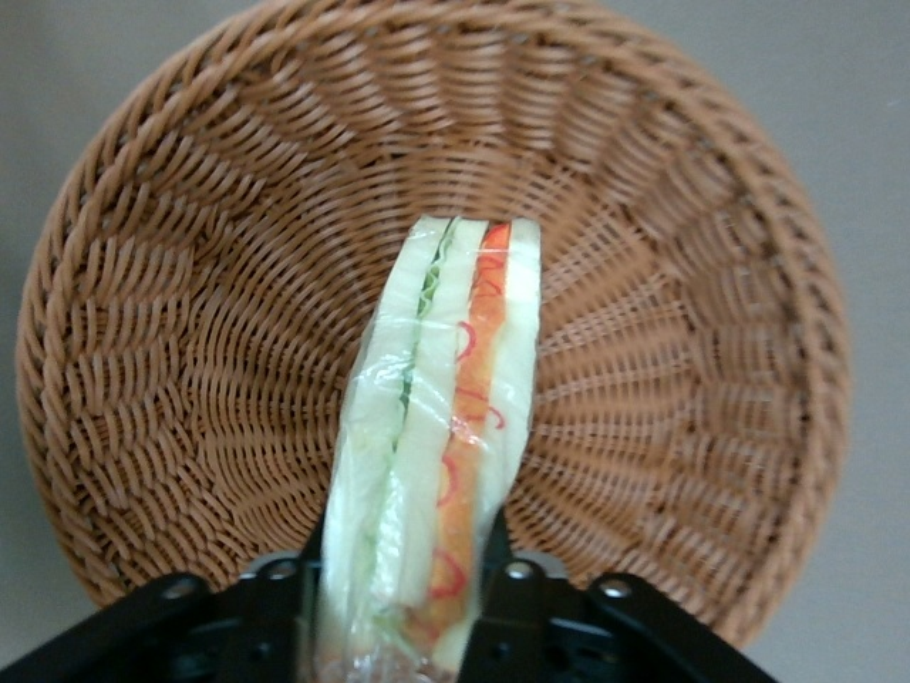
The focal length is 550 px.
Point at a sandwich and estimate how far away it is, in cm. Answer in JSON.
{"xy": [434, 441], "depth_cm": 13.8}
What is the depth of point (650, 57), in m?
0.170
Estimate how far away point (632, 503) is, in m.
0.242
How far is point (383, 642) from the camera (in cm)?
11.7
